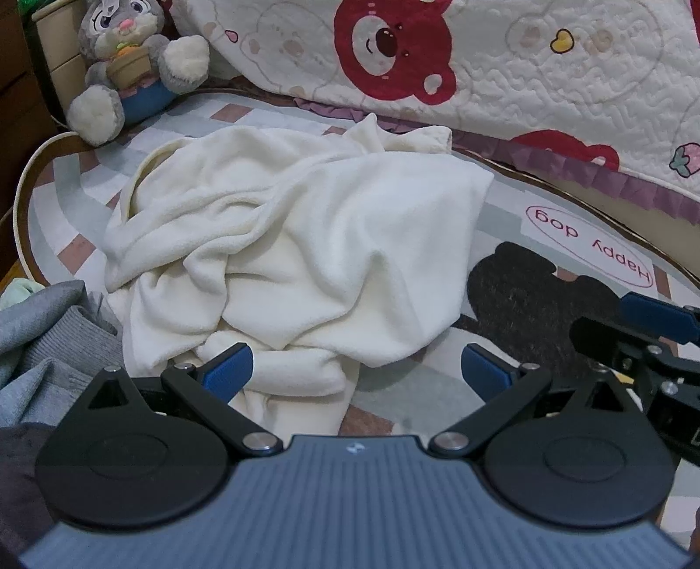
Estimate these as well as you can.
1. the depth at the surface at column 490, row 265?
approx. 378 mm
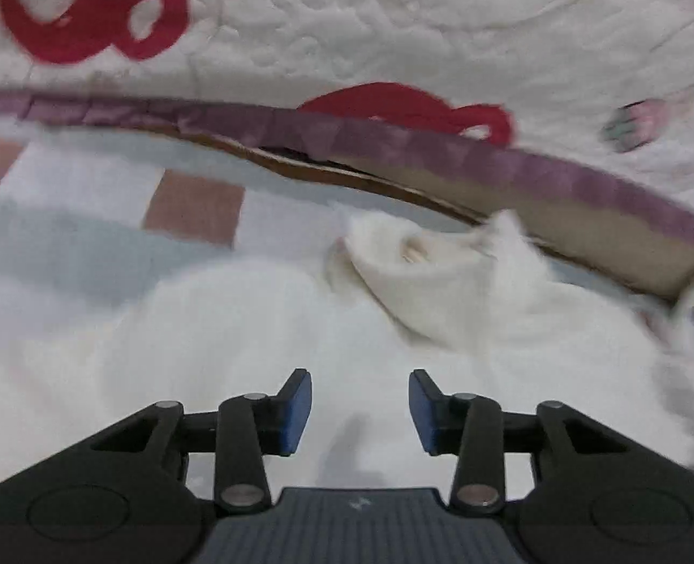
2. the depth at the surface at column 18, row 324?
approx. 177 mm
